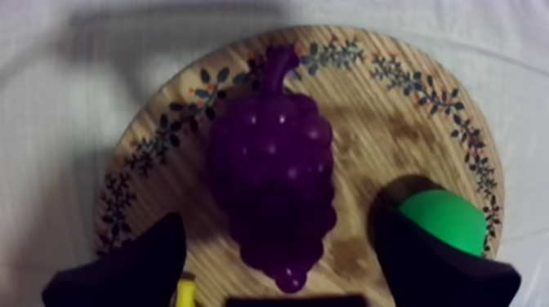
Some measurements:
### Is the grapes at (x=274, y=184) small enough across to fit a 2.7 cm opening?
No

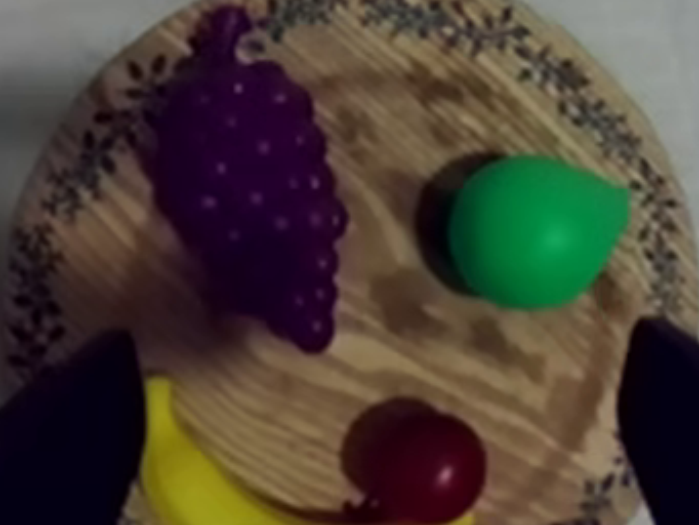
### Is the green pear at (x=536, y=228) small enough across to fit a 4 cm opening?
No

